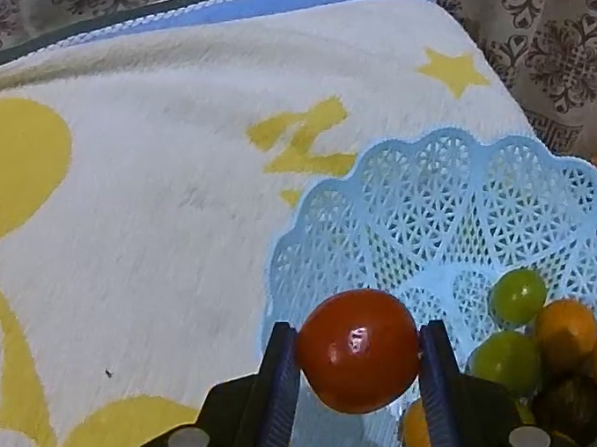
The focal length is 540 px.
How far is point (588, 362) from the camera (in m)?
0.244
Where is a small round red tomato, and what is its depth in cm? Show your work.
Pixel: (356, 348)
Edges: (330, 297), (389, 402)
Span in pixels = sqrt((389 - 330)**2 + (402 - 297)**2) = 120 px
True span ~ 2.6 cm
Distance from the camera = focal length * true span / span in pixels = 540 * 2.6 / 120 = 11.7 cm
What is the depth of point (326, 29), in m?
0.398
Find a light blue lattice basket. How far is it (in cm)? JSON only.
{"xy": [434, 216], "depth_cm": 30.0}
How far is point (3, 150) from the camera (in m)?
0.337
